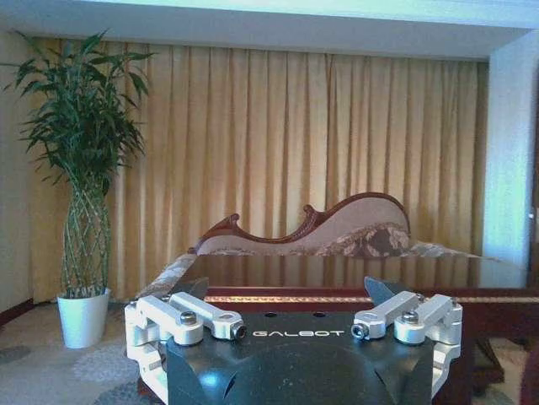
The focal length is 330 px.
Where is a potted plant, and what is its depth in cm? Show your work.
Pixel: (85, 132)
Edges: (61, 320), (83, 41)
Apparent span = √((83 − 61)² + (320 − 41)²) = 280 px
Actual span ≈ 184.0 cm
Distance = focal length × actual span / apparent span = 330 × 184.0 / 280 = 216.9 cm
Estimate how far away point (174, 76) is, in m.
2.967
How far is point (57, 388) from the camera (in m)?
1.785
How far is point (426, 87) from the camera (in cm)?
317.9
